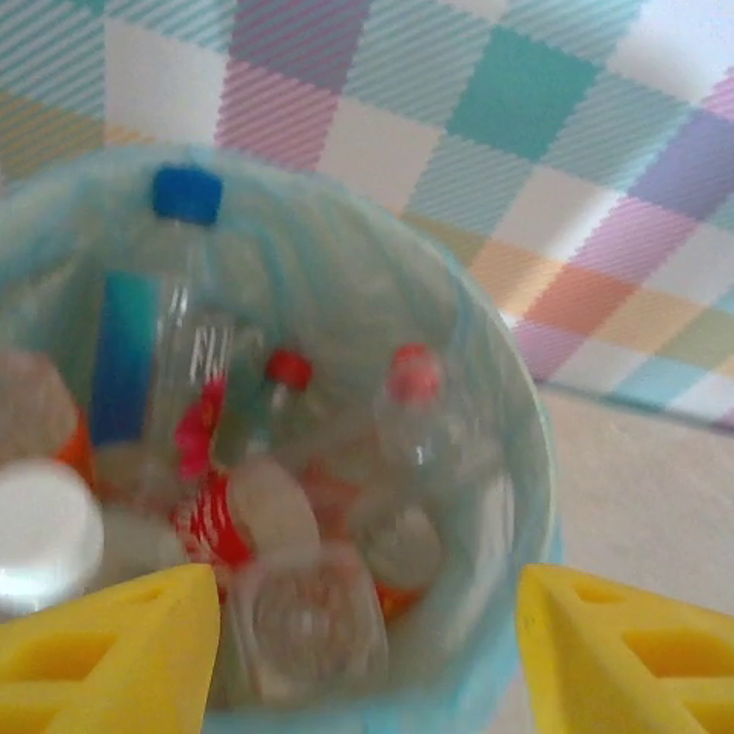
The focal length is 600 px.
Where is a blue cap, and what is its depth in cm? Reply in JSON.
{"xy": [185, 190], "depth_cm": 27.9}
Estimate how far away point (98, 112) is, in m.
0.480
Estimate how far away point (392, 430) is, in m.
0.328
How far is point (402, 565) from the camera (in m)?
0.285
